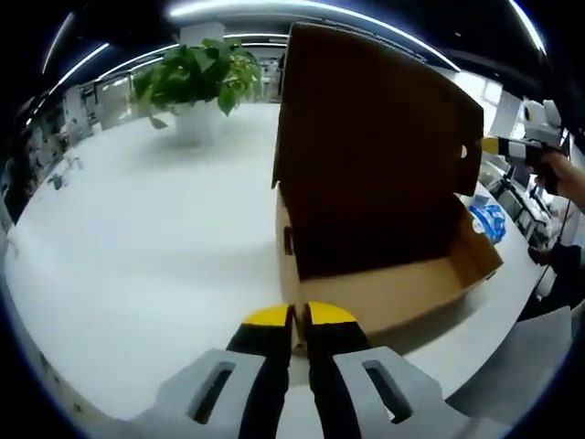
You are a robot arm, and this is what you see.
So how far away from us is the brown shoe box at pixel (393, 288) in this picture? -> Maybe 19.3 cm.
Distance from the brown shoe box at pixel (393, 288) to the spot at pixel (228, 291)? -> roughly 18.7 cm
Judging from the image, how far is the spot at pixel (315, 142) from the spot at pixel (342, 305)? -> Around 16.5 cm, point to point.
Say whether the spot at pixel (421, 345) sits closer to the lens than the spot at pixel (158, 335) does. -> nope
